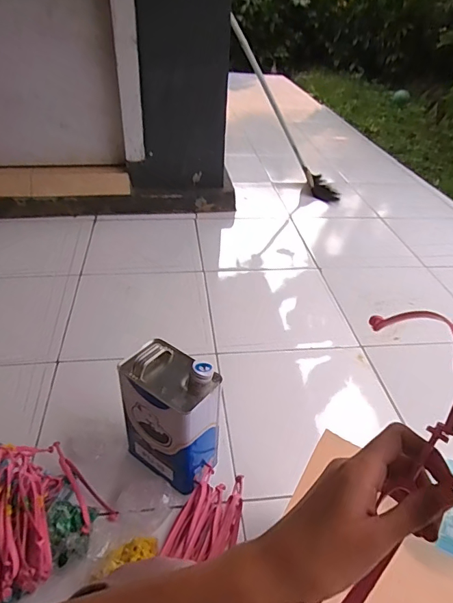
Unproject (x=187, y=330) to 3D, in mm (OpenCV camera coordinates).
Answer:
(-101, 76, 1121)

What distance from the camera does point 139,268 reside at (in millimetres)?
1359

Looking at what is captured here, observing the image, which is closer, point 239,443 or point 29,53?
point 239,443

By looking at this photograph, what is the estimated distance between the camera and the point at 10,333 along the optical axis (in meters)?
1.054

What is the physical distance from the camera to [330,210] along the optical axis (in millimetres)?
1810

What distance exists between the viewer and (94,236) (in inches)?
58.92

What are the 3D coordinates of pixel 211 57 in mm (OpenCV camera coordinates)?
(-49, -818, 1434)

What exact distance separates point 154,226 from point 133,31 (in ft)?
2.035

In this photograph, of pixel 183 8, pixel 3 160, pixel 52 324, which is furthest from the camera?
pixel 3 160

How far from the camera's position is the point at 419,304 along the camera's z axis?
4.104 ft

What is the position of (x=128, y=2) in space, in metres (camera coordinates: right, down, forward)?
(-0.294, -0.904, 1.291)

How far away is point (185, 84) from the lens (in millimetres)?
1473

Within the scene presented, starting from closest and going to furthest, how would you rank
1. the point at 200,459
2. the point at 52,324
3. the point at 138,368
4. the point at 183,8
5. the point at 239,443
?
1. the point at 138,368
2. the point at 200,459
3. the point at 239,443
4. the point at 52,324
5. the point at 183,8

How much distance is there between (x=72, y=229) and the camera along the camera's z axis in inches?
59.20

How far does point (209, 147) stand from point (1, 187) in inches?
29.87

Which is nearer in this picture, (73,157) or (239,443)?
(239,443)

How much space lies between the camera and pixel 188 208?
1.670 metres

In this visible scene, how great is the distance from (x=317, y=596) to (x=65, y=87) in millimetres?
1641

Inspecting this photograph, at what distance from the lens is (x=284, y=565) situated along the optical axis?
22.6cm

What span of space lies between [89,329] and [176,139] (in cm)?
81.7

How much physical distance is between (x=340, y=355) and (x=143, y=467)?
56.9 centimetres

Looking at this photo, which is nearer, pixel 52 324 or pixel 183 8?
pixel 52 324

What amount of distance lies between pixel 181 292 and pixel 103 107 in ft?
2.552
